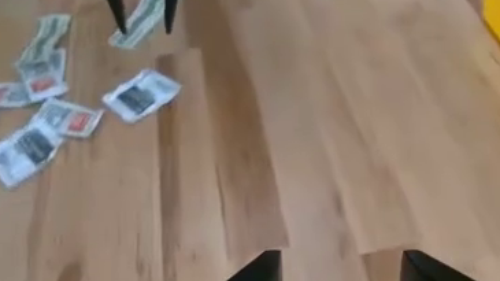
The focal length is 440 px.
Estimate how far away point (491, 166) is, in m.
0.327
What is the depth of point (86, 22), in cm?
46.3
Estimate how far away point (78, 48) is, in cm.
43.9
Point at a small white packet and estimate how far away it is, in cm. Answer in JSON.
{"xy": [150, 89], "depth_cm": 39.8}
